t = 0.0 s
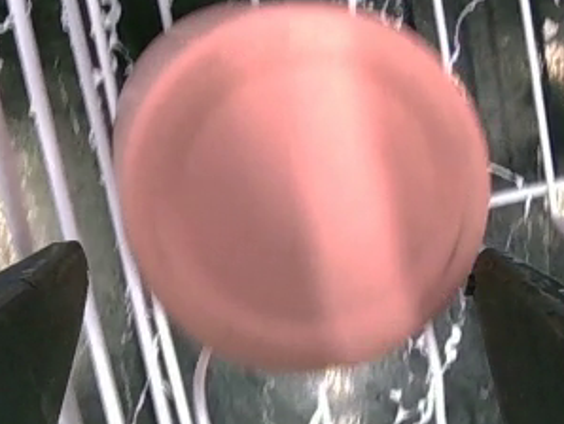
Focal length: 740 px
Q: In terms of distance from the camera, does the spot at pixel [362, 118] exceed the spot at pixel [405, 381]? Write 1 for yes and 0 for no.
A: 0
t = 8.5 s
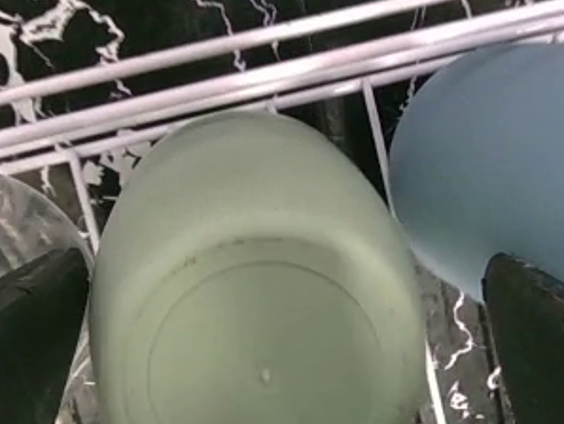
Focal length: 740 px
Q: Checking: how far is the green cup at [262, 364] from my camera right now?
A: The camera is 11.5 centimetres from the green cup at [262, 364].
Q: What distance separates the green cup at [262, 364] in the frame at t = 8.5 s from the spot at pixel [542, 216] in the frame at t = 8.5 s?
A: Somewhere around 5.9 centimetres.
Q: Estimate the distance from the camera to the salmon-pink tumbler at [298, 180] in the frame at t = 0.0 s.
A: Its depth is about 11.5 centimetres.
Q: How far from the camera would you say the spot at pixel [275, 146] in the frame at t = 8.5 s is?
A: 13.6 centimetres from the camera.
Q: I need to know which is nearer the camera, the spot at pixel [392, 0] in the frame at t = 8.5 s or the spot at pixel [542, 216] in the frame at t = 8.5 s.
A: the spot at pixel [542, 216] in the frame at t = 8.5 s
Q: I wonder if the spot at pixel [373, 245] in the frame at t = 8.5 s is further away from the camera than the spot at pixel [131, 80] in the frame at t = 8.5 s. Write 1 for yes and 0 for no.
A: 0
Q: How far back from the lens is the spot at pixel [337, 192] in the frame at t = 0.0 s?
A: It's about 11.6 centimetres away.
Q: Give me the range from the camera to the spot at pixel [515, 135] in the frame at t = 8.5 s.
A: Around 14.7 centimetres.
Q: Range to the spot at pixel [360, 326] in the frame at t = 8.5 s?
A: 11.6 centimetres.
